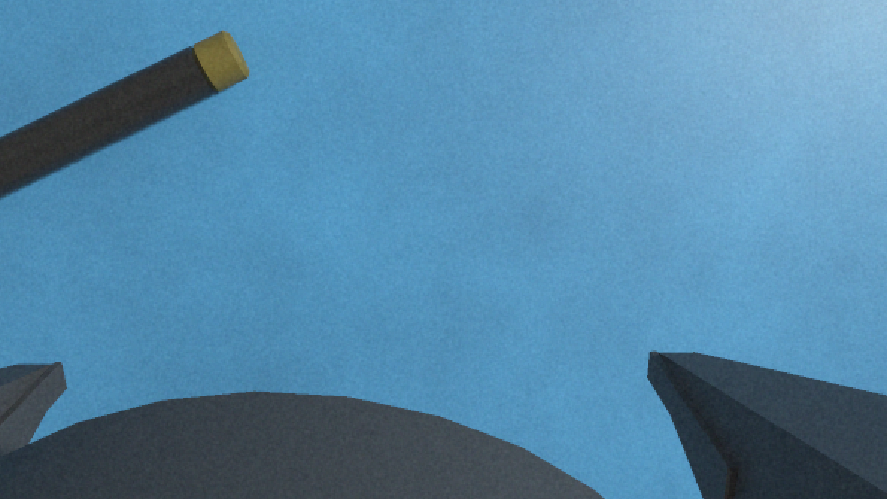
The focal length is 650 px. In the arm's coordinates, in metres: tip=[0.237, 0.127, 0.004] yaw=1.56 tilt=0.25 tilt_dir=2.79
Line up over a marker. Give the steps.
Marker: at (87, 125)
Going straight down, the gripper lands at: (357, 284)
Offset right in the image ≈ -0.061 m
Offset up in the image ≈ 0.041 m
Image right, in the arm's axes = (cos(yaw), sin(yaw)) = (cos(1.56), sin(1.56)) = (0.011, 1.000)
Image up, in the arm's axes = (-sin(yaw), cos(yaw)) = (-1.000, 0.011)
Move = offset right * image right + offset up * image up = -0.061 * (0.011, 1.000) + 0.041 * (-1.000, 0.011) = (-0.042, -0.061) m
Target = tip + move = (0.237, 0.127) + (-0.042, -0.061) = (0.195, 0.066) m
Length of the move = sqrt((-0.042)^2 + (-0.061)^2) = 0.074 m
Lined up to begin with (within 0.02 m)? 0.074 >= 0.02, so no
